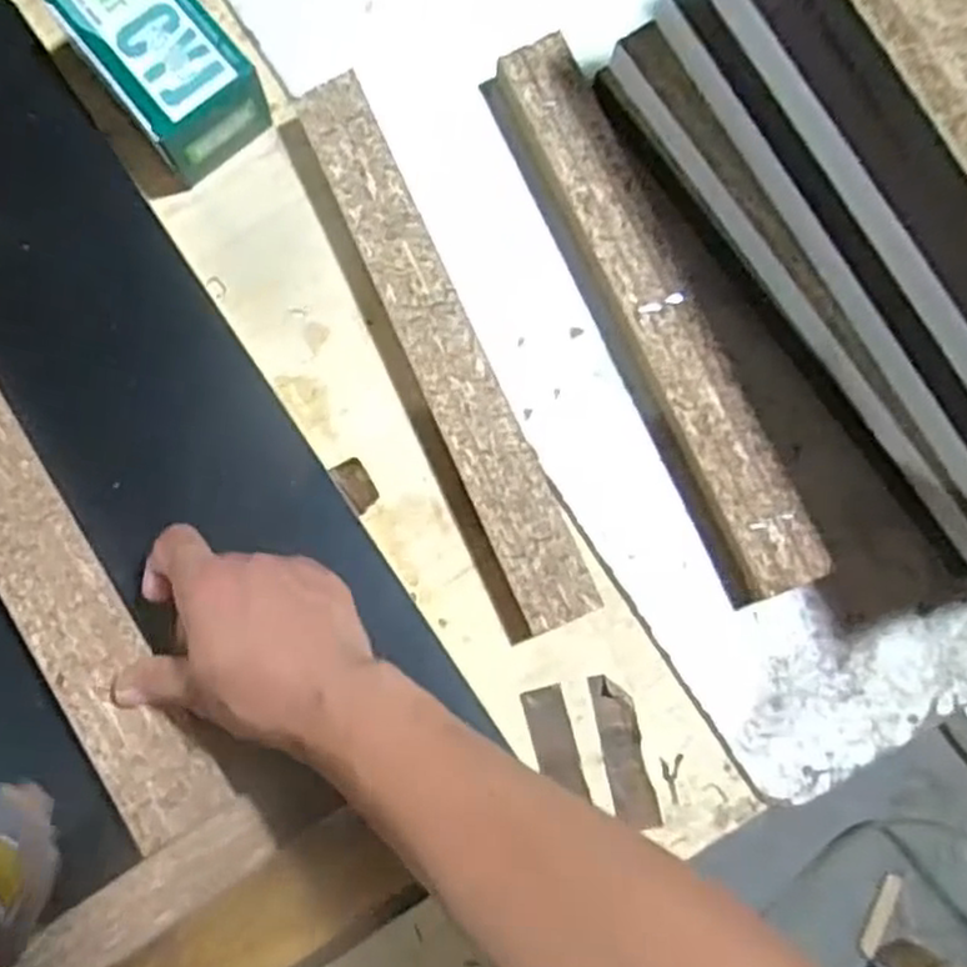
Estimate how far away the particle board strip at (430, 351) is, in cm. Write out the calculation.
Opposite edges: (318, 85), (566, 621)
Actual size ≈ 30.5 cm
Apparent size = sqrt((566 - 318)^2 + (621 - 85)^2) = 591 px
Focal length ≈ 850 px
Distance = focal length * actual size / apparent size = 850 * 30.5 / 591 = 43.9 cm
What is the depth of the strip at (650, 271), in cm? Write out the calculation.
Opposite edges: (530, 46), (794, 586)
Actual size ≈ 30.5 cm
Apparent size = sqrt((794 - 530)^2 + (586 - 46)^2) = 601 px
Distance = focal length * actual size / apparent size = 850 * 30.5 / 601 = 43.1 cm
